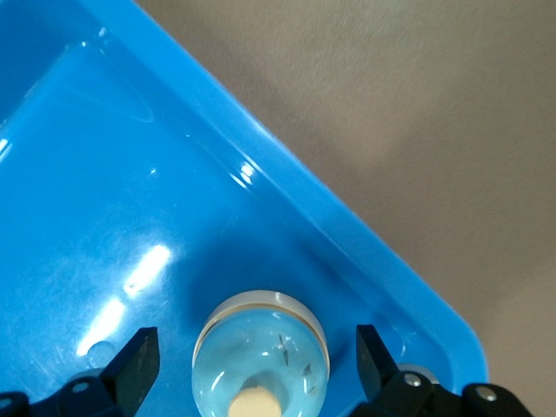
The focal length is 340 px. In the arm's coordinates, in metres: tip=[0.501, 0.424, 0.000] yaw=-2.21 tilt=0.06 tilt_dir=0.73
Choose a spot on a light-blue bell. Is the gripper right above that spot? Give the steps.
Light-blue bell: pixel (261, 366)
Going straight down, the gripper lands at: (257, 332)
Error right in the image ≈ 0.004 m
Error up in the image ≈ -0.001 m
Image right, in the arm's axes = (cos(yaw), sin(yaw)) = (cos(-2.21), sin(-2.21)) = (-0.597, -0.803)
Image up, in the arm's axes = (-sin(yaw), cos(yaw)) = (0.803, -0.597)
Move = error right × image right + error up × image up = 0.004 × (-0.597, -0.803) + (-0.001) × (0.803, -0.597) = (-0.003, -0.003) m
Goal = tip + move = (0.501, 0.424) + (-0.003, -0.003) = (0.498, 0.421) m
Length of the move = √((-0.003)² + (-0.003)²) = 0.004 m
Lined up (within 0.02 m)? 0.004 < 0.02, so yes
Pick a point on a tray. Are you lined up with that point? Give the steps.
Tray: pixel (347, 235)
Going straight down, the gripper lands at: (257, 332)
Error right in the image ≈ 0.039 m
Error up in the image ≈ 0.051 m
Image right, in the arm's axes = (cos(yaw), sin(yaw)) = (cos(-2.21), sin(-2.21)) = (-0.597, -0.803)
Image up, in the arm's axes = (-sin(yaw), cos(yaw)) = (0.803, -0.597)
Move = error right × image right + error up × image up = 0.039 × (-0.597, -0.803) + 0.051 × (0.803, -0.597) = (0.018, -0.062) m
Goal = tip + move = (0.501, 0.424) + (0.018, -0.062) = (0.519, 0.362) m
Length of the move = √(0.018² + (-0.062)²) = 0.065 m
Lined up (within 0.02 m)? 0.065 ≥ 0.02, so no
